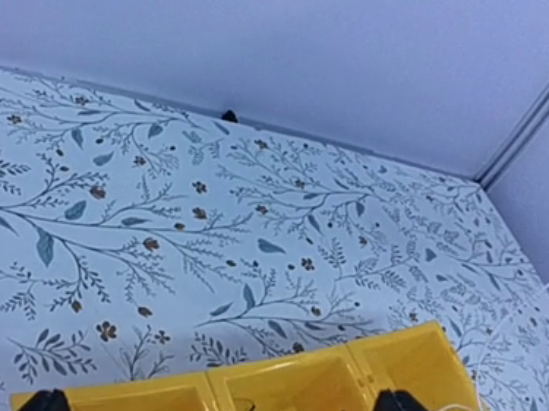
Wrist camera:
the spot at x=119, y=357 camera range	36 cm
closest to lens, the spot at x=538, y=240 or the spot at x=325, y=256	The spot at x=325, y=256
the spot at x=297, y=116 depth value	73 cm
